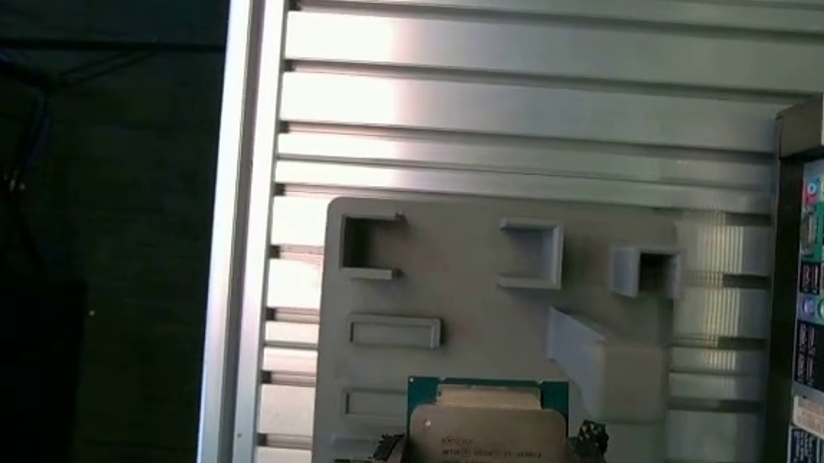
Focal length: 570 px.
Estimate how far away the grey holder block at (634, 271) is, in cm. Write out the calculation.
Physical size: about 4.2 cm
Edges: (609, 271), (679, 273)
Size in the image = sqrt((679 - 609)^2 + (273 - 271)^2) = 70 px
Distance from the camera = focal length * physical size / size in the image = 570 * 4.2 / 70 = 34.2 cm
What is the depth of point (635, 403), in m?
0.212
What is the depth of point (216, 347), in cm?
35.8
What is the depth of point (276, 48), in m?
0.362
